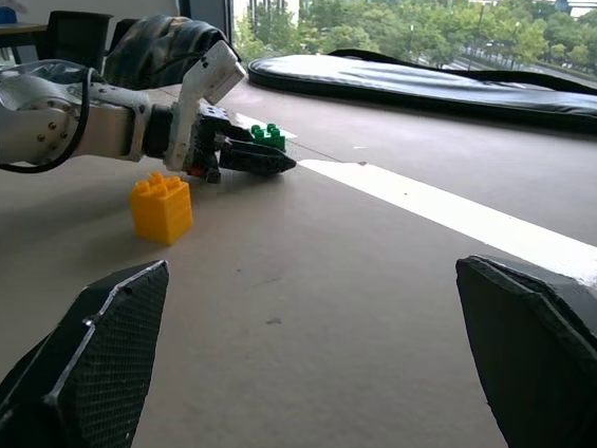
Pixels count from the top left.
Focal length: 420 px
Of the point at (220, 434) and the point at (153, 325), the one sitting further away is the point at (220, 434).
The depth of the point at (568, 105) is 60.9 cm.
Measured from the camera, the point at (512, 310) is 7.7 cm away.
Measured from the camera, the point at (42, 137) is 30.5 cm away.
